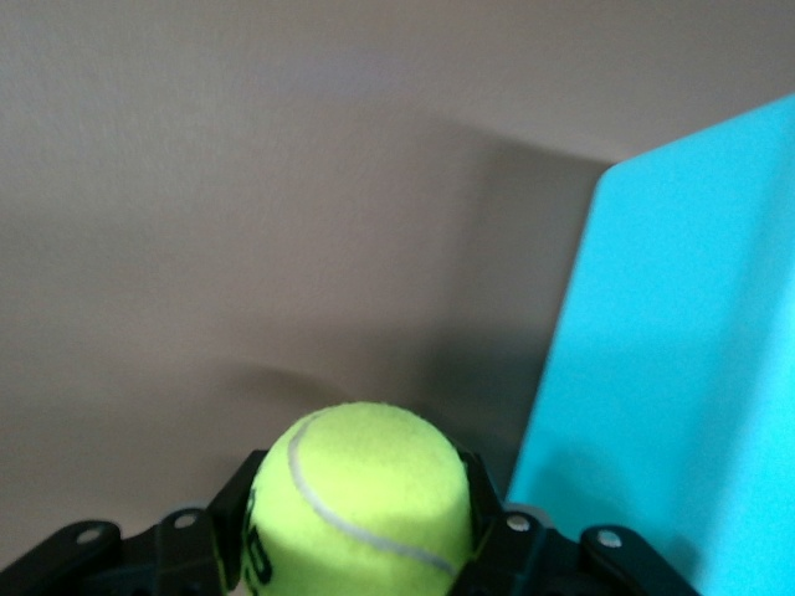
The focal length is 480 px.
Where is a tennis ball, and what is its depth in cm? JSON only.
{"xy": [360, 497], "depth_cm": 11.6}
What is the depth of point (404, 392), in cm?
18.1
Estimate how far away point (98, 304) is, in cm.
15.6
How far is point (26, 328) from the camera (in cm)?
15.3
